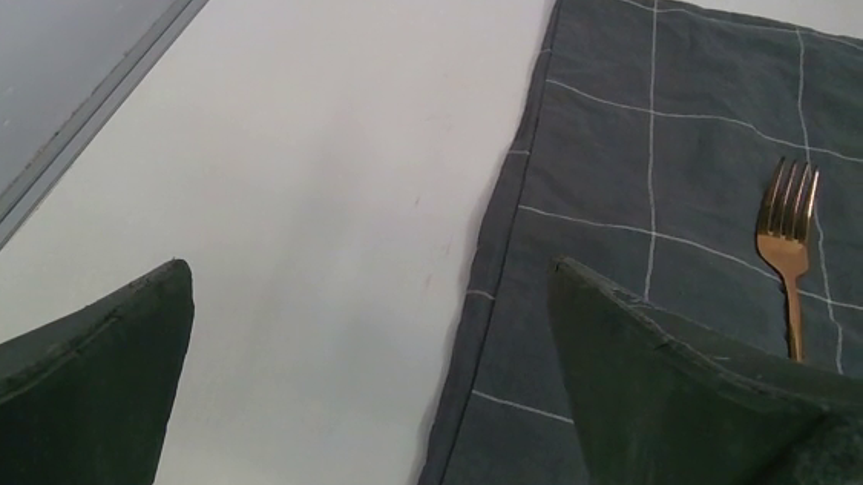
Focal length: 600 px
Given the gripper's current pointing direction, how far ahead of the fingertips is the gold fork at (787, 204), in centimetres? Number only.
=> 10.7
Does the gold fork lie left or right of the jaws?
=> right
What lateral offset do the fingertips have to make up to be aligned with the dark grey checked cloth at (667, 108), in centimetres?
=> right by 16.9
Tell me the along-axis distance from the gripper's tips to the dark grey checked cloth. Report lengths in centimetres. Number only.
=> 17.6
